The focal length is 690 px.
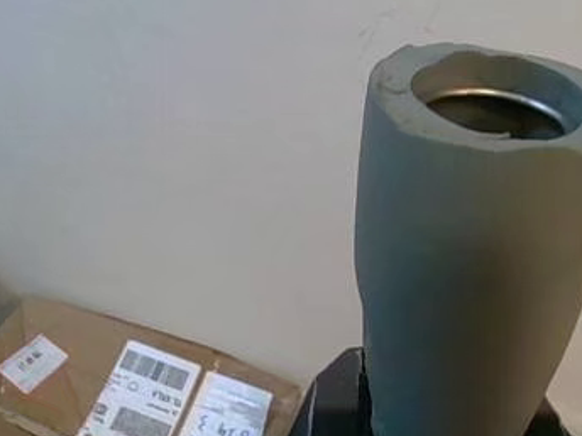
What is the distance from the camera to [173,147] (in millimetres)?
678

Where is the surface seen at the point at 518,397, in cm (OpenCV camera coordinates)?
(2.2, 1.7, 6.3)

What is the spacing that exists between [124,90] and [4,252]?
12.41 inches

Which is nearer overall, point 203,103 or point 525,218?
point 525,218

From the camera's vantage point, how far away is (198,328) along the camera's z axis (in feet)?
2.632

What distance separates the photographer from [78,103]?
0.692 metres

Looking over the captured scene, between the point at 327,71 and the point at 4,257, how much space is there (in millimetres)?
498

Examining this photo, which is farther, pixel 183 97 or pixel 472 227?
pixel 183 97

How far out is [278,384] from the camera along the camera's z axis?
777mm

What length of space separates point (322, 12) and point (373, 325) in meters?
0.522

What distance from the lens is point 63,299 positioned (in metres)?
0.864

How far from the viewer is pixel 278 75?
597 millimetres

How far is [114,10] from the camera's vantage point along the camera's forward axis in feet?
2.050

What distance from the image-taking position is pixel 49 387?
78.6 cm

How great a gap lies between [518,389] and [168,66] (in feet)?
1.979

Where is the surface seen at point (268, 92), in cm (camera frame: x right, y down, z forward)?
(-1.8, -10.7, 60.8)
